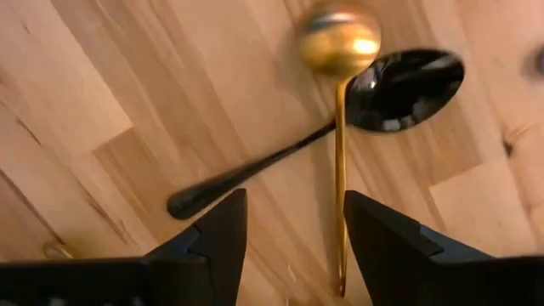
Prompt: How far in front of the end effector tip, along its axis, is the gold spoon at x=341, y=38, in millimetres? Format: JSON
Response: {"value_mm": 44}

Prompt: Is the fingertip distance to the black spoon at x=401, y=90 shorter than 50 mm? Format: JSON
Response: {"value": false}

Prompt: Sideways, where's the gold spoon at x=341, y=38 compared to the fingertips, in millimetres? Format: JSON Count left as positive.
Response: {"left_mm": -20}

